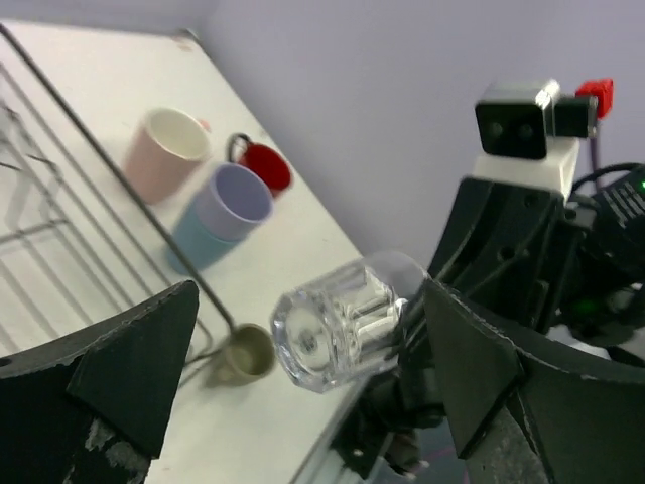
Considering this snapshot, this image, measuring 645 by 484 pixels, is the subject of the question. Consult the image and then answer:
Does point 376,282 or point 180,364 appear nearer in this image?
point 180,364

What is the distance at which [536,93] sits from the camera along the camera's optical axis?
212mm

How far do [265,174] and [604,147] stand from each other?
529mm

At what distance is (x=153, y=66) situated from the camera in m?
0.69

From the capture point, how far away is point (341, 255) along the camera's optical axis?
754 mm

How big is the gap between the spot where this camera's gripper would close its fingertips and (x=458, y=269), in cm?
10.2

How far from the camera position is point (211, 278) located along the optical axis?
0.53 m

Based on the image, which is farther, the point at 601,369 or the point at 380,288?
the point at 380,288

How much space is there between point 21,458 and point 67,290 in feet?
1.29

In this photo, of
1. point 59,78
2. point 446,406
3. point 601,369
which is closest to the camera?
point 601,369

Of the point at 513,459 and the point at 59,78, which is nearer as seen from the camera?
the point at 513,459

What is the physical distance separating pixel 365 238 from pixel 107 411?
0.77 m

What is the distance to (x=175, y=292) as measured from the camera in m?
0.14

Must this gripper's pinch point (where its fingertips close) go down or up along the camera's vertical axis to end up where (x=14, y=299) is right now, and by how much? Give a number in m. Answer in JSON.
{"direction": "down", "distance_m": 0.027}

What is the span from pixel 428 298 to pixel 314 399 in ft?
1.46

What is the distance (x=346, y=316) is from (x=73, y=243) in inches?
15.16

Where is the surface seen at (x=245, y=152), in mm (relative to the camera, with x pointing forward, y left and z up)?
(594, 126, 140)

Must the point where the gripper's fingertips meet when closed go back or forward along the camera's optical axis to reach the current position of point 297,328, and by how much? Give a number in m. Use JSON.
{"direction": "forward", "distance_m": 0.034}

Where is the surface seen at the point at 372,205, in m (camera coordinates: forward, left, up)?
(0.812, -0.090, 0.082)

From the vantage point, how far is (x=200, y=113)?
701mm

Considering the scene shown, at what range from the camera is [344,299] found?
7.15 inches

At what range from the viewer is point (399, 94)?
2.341 ft

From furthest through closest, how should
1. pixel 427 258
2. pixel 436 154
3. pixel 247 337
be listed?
pixel 427 258
pixel 436 154
pixel 247 337

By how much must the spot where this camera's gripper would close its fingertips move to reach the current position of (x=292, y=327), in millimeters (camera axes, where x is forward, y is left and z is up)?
(35, 9, -14)

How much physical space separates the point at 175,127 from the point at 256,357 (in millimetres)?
309

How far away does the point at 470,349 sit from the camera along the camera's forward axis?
0.10m

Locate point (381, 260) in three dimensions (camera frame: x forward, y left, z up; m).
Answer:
(0.202, -0.027, -0.008)
